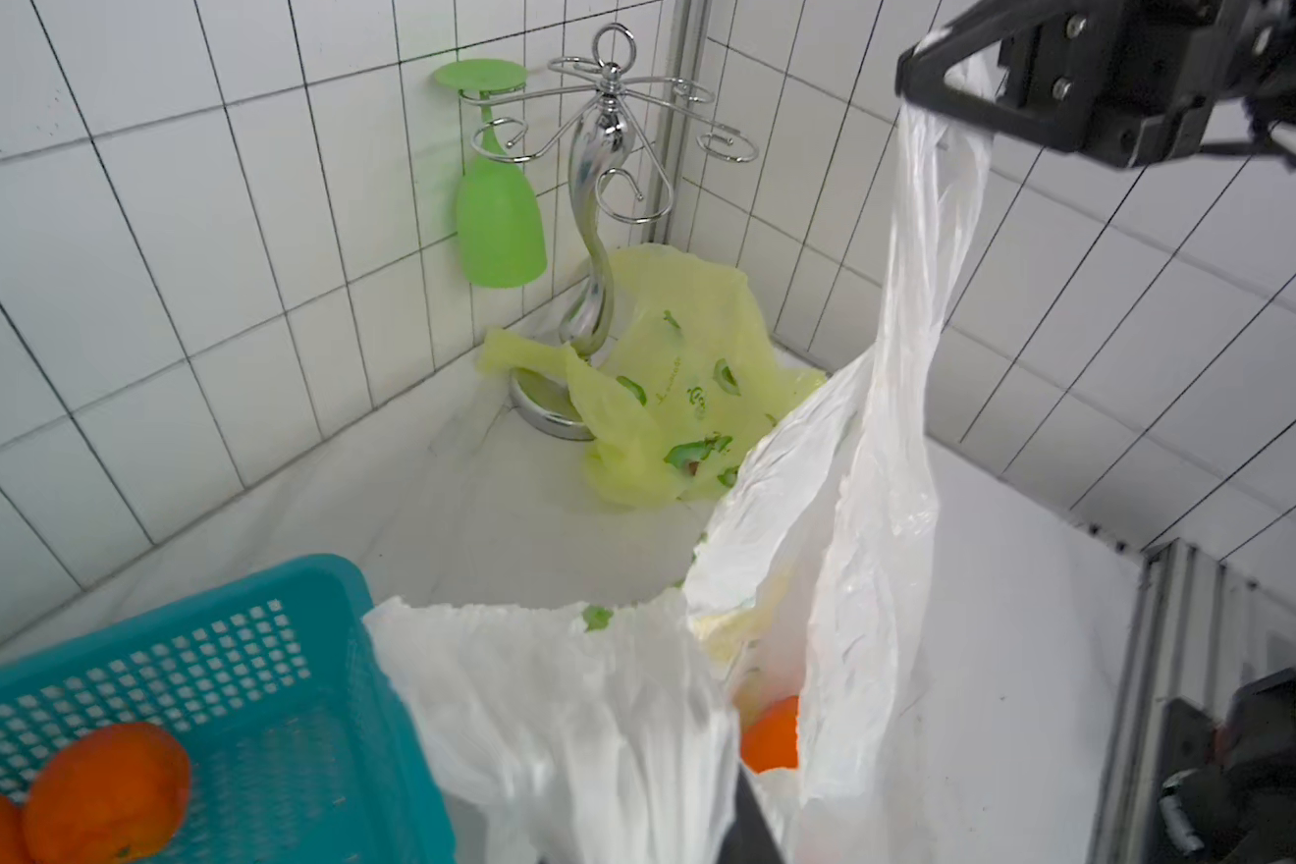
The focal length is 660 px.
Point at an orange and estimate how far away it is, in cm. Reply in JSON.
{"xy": [107, 806], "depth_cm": 36.0}
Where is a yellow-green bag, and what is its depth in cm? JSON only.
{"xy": [689, 389], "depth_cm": 62.6}
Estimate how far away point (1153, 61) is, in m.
0.244
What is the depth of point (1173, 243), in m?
0.581
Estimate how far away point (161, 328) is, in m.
0.470
